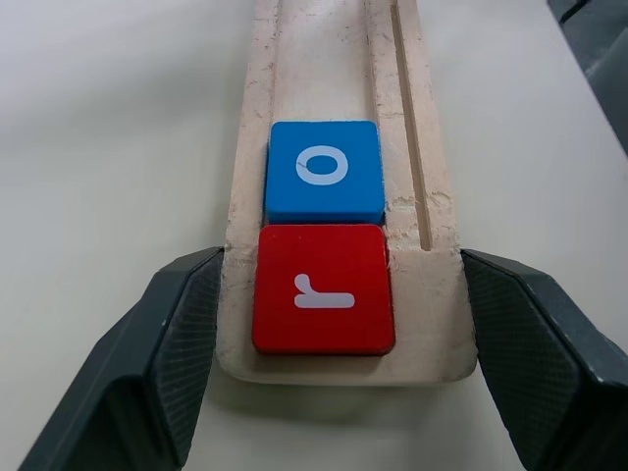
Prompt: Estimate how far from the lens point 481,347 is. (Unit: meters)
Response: Maybe 0.087m.

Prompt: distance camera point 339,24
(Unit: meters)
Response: Close to 0.146m.

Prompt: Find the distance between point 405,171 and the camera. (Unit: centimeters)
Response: I'd say 11.4cm.

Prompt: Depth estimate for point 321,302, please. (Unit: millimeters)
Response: 88mm.

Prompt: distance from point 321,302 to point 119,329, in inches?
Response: It's about 1.6in.

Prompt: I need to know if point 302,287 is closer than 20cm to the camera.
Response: yes

